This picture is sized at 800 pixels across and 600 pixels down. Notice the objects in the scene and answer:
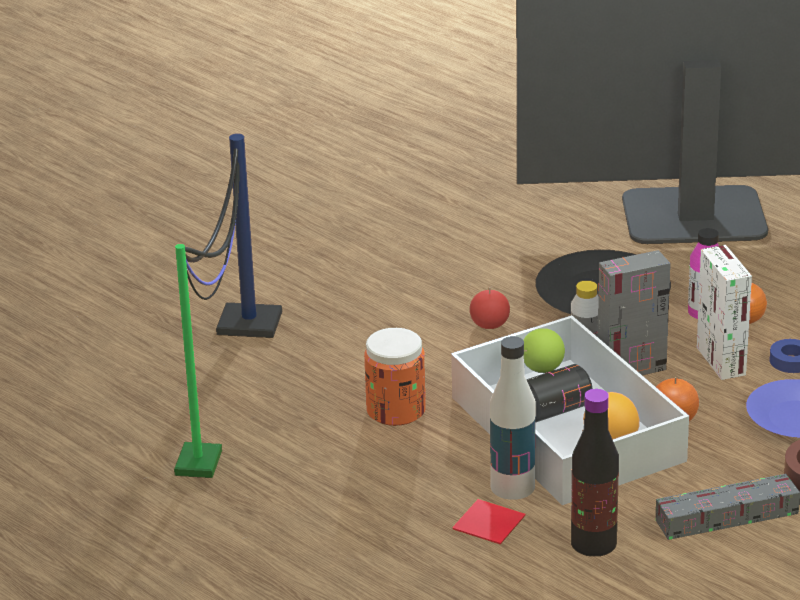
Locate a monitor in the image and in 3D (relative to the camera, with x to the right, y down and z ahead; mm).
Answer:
[661, 105], at (409, -304, 3742)

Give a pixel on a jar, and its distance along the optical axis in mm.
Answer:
(559, 391), 3334 mm

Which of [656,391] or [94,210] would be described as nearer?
[656,391]

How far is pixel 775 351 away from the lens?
136.59 inches

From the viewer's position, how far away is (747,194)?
12.759 feet

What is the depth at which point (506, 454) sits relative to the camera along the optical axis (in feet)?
10.41

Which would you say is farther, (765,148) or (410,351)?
(765,148)

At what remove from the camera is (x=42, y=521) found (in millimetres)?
3196

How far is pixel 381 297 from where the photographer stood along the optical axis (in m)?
3.66

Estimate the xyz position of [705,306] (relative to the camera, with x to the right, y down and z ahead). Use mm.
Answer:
(441, 9, 3453)

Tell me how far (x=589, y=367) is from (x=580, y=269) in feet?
0.98

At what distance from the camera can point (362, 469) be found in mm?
3278

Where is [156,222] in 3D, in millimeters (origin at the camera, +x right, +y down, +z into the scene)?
(-395, -126, 3882)

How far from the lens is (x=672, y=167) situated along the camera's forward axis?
3.80 meters

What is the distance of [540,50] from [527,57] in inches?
0.90

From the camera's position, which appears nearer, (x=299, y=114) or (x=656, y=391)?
(x=656, y=391)

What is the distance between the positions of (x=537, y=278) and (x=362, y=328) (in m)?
0.29

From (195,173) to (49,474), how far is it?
34.37 inches

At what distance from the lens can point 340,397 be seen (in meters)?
3.43
